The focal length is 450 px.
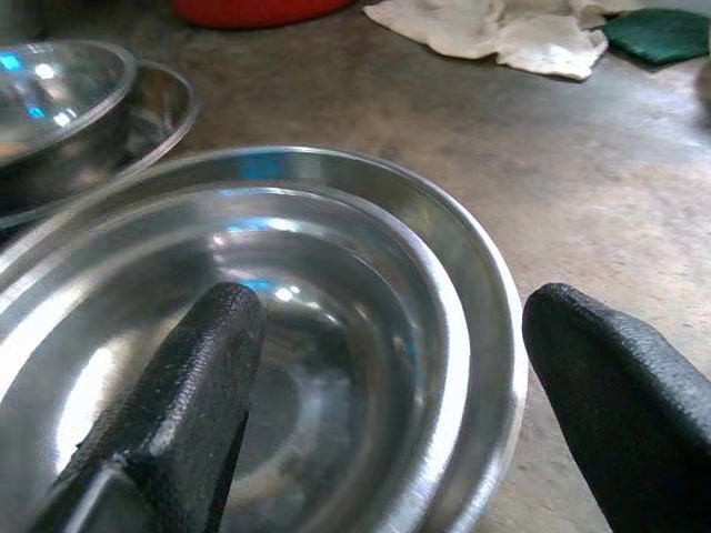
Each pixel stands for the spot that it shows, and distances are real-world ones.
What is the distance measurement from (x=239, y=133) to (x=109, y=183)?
11.1 cm

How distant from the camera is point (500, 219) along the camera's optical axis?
0.701 ft

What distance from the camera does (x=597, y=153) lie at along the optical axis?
24.5 cm

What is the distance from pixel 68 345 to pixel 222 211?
6.8 cm

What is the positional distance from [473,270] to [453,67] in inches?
9.72

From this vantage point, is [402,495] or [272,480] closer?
[402,495]

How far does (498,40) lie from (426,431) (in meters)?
0.342

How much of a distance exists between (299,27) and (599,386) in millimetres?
442

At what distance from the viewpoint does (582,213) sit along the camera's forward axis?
0.696 feet

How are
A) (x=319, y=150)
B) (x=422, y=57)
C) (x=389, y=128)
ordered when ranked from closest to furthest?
(x=319, y=150) < (x=389, y=128) < (x=422, y=57)

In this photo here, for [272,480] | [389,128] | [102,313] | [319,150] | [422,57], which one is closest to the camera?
[272,480]

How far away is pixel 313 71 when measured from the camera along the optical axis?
0.355m

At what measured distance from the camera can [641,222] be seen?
0.205m

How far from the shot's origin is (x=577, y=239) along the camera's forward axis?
20.0cm

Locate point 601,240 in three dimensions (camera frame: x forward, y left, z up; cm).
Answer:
(19.9, -10.8, 0.8)

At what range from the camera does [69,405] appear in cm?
14.0

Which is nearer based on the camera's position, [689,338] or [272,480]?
[272,480]

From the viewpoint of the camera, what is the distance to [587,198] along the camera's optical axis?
220mm

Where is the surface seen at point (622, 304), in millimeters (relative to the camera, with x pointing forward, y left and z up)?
(173, -103, -18)

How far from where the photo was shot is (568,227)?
20.7 cm

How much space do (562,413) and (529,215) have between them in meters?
0.145

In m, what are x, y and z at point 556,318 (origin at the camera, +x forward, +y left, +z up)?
(0.087, -0.039, -0.011)

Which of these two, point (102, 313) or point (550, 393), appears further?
point (102, 313)
